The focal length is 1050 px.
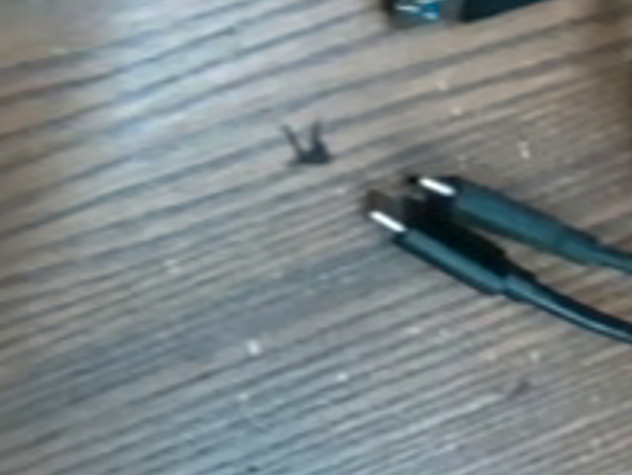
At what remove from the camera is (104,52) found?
0.182 metres

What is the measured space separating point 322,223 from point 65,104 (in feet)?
0.171

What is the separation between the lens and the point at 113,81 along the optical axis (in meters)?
0.183

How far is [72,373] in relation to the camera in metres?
0.191

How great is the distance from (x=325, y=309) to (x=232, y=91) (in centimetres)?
4.6

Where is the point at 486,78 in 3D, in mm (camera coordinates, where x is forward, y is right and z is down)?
(203, 31, -29)

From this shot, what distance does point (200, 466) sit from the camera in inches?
7.97

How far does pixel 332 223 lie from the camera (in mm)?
200

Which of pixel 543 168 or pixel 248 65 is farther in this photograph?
pixel 543 168

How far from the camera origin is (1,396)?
7.42 inches

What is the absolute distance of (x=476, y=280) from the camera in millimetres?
199

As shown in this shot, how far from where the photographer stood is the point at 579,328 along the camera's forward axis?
220 millimetres

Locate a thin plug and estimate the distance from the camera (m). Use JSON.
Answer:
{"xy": [444, 229], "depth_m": 0.198}

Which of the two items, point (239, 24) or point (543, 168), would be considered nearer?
point (239, 24)

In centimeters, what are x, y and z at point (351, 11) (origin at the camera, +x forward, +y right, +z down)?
(19.3, 0.6, -4.0)

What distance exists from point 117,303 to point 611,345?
0.104 m

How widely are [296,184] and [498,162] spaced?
0.041 metres
